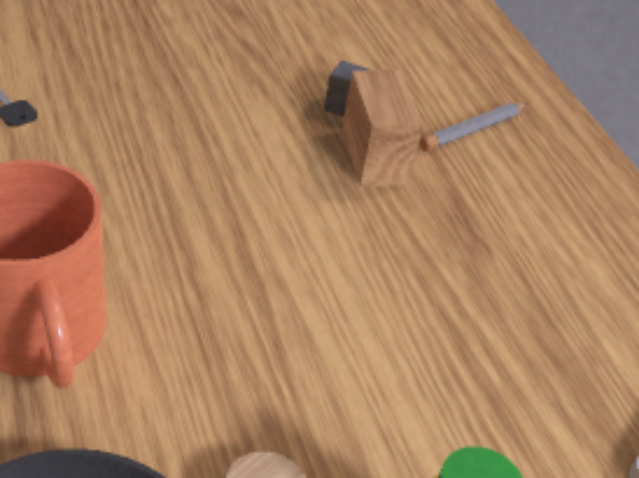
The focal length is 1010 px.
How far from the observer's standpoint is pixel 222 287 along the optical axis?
556 millimetres

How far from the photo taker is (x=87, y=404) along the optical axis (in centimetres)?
48.6

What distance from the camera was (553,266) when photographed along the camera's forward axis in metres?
0.600

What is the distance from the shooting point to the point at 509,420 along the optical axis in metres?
0.514

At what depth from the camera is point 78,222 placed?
0.508 meters

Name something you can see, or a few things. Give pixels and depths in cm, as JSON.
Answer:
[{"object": "mug", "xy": [15, 292], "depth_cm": 45.1}]

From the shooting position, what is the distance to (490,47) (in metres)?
0.762

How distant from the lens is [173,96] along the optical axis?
0.679 meters
